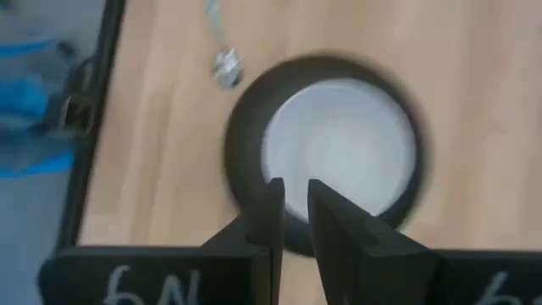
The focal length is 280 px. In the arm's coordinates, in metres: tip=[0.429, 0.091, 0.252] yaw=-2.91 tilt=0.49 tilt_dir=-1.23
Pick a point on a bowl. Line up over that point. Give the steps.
Bowl: at (340, 145)
Going straight down, the gripper lands at: (289, 190)
Gap right in the picture ~ 0.061 m
Gap up in the picture ~ 0.054 m
Picture right, in the arm's axes = (cos(yaw), sin(yaw)) = (cos(-2.91), sin(-2.91)) = (-0.973, -0.230)
Picture up, in the arm's axes = (-sin(yaw), cos(yaw)) = (0.230, -0.973)
Move = gap right * picture right + gap up * picture up = 0.061 * (-0.973, -0.230) + 0.054 * (0.230, -0.973) = (-0.047, -0.067) m
Goal = tip + move = (0.429, 0.091) + (-0.047, -0.067) = (0.382, 0.024) m
Length of the move = sqrt((-0.047)**2 + (-0.067)**2) = 0.082 m
Lined up before moving (within 0.02 m)? 0.082 >= 0.02, so no
